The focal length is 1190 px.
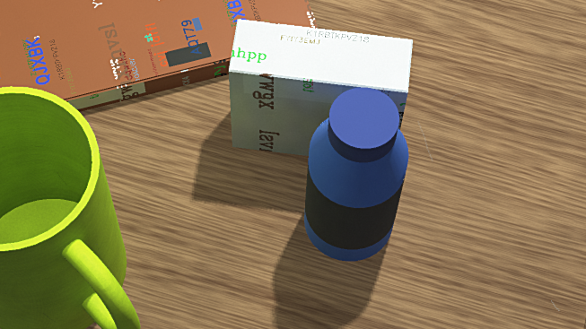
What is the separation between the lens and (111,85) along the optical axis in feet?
2.02

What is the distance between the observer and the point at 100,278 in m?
0.49

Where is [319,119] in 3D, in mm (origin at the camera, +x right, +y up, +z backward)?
(13, 22, -582)

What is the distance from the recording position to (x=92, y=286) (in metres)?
0.49

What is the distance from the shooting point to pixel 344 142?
0.50m

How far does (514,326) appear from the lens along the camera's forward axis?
0.58m

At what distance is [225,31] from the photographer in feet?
2.08

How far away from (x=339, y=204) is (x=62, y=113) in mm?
128

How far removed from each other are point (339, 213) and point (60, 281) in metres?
0.13

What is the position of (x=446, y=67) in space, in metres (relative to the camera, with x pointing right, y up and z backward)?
(0.083, 0.052, -0.644)

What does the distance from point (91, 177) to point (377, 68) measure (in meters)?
0.15

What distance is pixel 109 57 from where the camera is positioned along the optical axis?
0.62 metres

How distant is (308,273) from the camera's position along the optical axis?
0.59 meters

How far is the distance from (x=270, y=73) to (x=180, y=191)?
0.299ft

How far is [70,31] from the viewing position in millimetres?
632

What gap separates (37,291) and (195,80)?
0.542ft

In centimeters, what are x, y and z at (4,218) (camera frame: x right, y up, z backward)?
(-14.2, -2.7, -59.3)

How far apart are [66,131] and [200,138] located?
10.8cm
